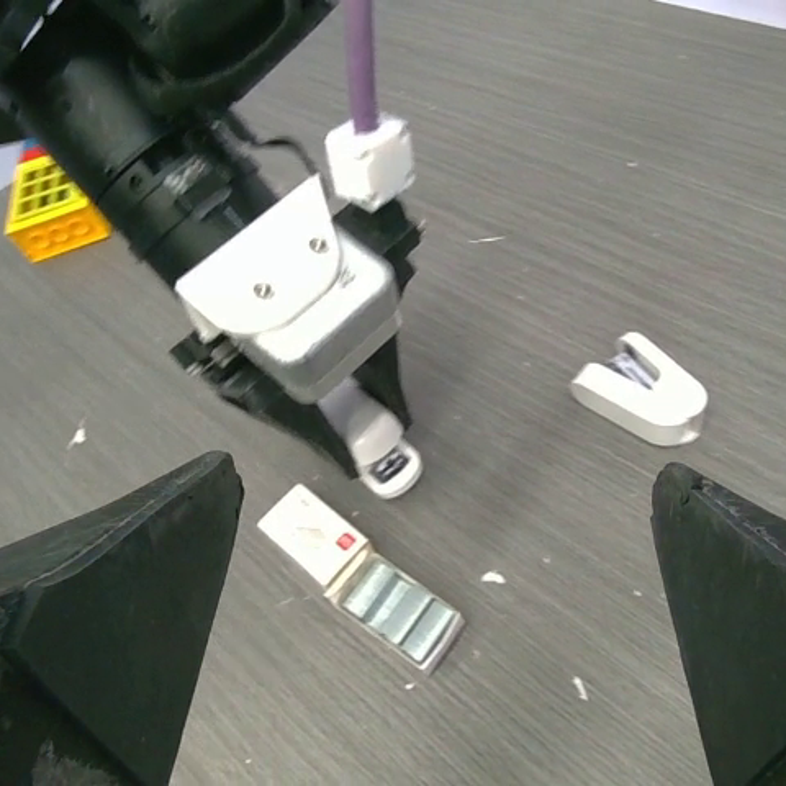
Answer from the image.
Q: Any idea how wide the shorter white stapler seen at (632,388) is? Use millimetres.
A: 43mm
Q: The shorter white stapler seen at (632,388): how long? Use millimetres.
A: 62mm
Q: How much distance separates the camera from the yellow block seen at (54,225)? Use millimetres.
A: 542mm
